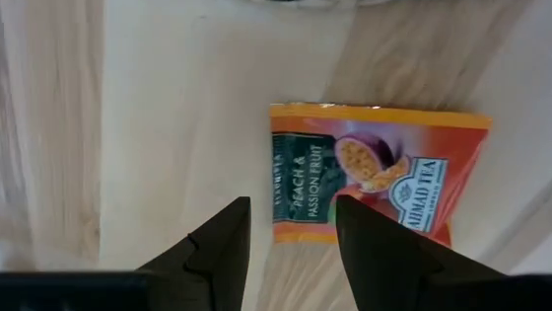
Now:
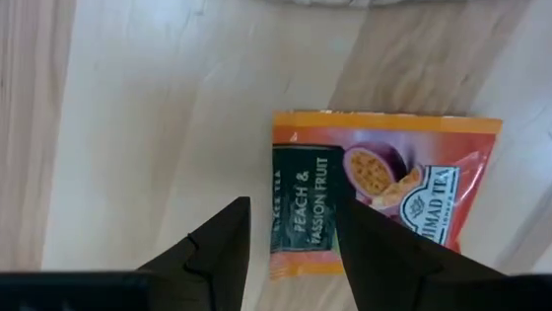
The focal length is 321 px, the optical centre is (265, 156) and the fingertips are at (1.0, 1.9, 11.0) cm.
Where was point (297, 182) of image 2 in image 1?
[294, 165]
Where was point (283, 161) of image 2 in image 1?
[281, 147]
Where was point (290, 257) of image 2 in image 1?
[291, 226]
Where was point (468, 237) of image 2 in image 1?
[457, 222]
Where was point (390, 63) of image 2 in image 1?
[382, 59]
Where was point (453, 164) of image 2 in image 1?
[442, 156]
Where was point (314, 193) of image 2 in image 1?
[310, 175]
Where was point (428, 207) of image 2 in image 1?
[414, 194]
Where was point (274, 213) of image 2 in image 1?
[275, 190]
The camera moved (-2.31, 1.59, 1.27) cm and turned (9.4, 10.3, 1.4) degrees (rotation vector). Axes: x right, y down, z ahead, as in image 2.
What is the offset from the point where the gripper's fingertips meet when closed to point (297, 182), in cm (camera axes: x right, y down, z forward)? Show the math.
In image 1: (294, 165)
Lens distortion: small
Corrected for the turn = (294, 165) rotated by (-9.4, -10.3, -1.4) degrees = (237, 219)
Parallax in x = 237 - 297 = -60 px
Pixels from centre = 237 - 265 = -28 px
Depth = (focal length · move right - pixels from centre · move ahead) / parallax = (321 · (-2.31) - (-28) · 1.27) / (-60) = (-741.51 - (-35.56)) / (-60) = -705.95 / (-60) = 11.8 cm
Right of the camera = (x - centre x) · depth / focal length = (297 - 265) · 11.8 / 321 = 1.2 cm
Down from the camera = (y - centre y) · depth / focal length = (182 - 156) · 11.8 / 321 = 1.0 cm
Offset = (right, down, depth) - fingertips = (1.2, 1.0, 11.8) - (1.0, 1.9, 11.0) = (0.2, -0.9, 0.8) cm
Between the fingers? maybe
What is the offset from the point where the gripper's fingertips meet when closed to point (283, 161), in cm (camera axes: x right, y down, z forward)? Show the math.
In image 1: (281, 147)
Lens distortion: small
Corrected for the turn = (281, 147) rotated by (-9.4, -10.3, -1.4) degrees = (223, 201)
Parallax in x = 223 - 283 = -60 px
Pixels from centre = 223 - 265 = -42 px
Depth = (focal length · move right - pixels from centre · move ahead) / parallax = (321 · (-2.31) - (-42) · 1.27) / (-60) = (-741.51 - (-53.34)) / (-60) = -688.17 / (-60) = 11.5 cm
Right of the camera = (x - centre x) · depth / focal length = (283 - 265) · 11.5 / 321 = 0.6 cm
Down from the camera = (y - centre y) · depth / focal length = (161 - 156) · 11.5 / 321 = 0.2 cm
Offset = (right, down, depth) - fingertips = (0.6, 0.2, 11.5) - (1.0, 1.9, 11.0) = (-0.4, -1.7, 0.5) cm
Between the fingers? maybe
